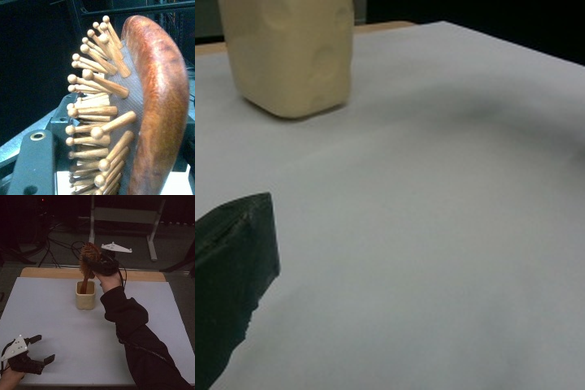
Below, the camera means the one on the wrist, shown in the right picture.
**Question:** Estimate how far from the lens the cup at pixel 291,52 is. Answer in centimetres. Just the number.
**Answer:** 26.6

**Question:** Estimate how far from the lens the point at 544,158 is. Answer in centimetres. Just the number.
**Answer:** 29.5

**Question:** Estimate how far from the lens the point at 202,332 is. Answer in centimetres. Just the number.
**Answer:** 6.6

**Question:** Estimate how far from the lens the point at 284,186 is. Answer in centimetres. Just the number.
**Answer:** 23.7

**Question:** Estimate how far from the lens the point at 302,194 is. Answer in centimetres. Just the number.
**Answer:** 23.3

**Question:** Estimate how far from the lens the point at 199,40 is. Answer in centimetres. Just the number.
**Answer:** 162.5

